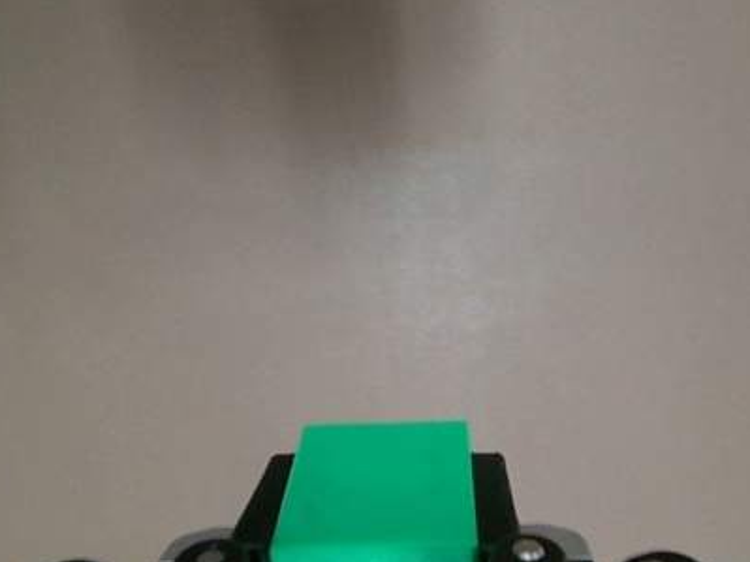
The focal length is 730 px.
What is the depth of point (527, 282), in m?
0.343
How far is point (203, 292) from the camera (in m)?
0.336
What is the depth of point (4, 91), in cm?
30.5
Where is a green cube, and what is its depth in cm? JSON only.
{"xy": [376, 544], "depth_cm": 11.7}
